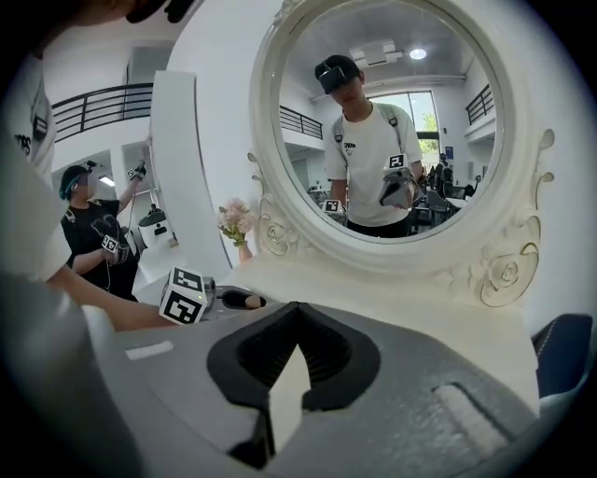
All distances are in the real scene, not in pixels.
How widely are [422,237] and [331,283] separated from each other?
0.694 ft

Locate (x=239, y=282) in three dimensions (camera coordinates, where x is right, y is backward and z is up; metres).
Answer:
(-0.188, -0.415, -0.148)

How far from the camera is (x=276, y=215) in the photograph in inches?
14.67

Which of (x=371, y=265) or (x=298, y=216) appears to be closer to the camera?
(x=371, y=265)

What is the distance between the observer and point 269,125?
0.960 ft

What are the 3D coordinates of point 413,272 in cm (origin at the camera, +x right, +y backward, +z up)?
(19.6, -19.7, -6.2)

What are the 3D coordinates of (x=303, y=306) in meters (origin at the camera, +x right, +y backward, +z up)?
(0.004, -0.097, -0.052)

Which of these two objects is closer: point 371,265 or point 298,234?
point 371,265

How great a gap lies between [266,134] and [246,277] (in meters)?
0.407

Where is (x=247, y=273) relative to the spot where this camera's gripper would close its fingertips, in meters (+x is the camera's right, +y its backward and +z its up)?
(-0.160, -0.333, -0.070)

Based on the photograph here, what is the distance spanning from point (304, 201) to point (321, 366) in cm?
30.9

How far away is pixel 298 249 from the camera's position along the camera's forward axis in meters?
0.373

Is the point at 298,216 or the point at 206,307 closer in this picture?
the point at 206,307

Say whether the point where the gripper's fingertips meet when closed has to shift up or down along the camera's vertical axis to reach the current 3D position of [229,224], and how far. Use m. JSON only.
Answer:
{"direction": "up", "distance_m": 0.087}

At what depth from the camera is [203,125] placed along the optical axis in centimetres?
53.7

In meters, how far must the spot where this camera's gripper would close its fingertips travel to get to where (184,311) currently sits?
0.195

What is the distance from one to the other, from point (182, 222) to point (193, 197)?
15.5 cm

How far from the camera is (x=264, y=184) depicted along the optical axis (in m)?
0.362

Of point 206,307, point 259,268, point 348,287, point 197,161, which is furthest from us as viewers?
point 197,161

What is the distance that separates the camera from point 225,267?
0.883m

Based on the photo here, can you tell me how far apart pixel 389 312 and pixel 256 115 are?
20.49 inches

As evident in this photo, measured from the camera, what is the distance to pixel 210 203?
29.92 inches

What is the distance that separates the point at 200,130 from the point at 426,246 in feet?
3.450

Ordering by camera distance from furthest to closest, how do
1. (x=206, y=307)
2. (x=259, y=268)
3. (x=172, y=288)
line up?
(x=259, y=268) > (x=206, y=307) > (x=172, y=288)

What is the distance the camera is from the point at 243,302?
0.278 meters

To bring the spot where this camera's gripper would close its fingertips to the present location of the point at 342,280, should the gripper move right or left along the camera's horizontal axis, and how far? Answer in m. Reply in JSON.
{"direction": "right", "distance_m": 0.110}

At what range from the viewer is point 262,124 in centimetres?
28.4
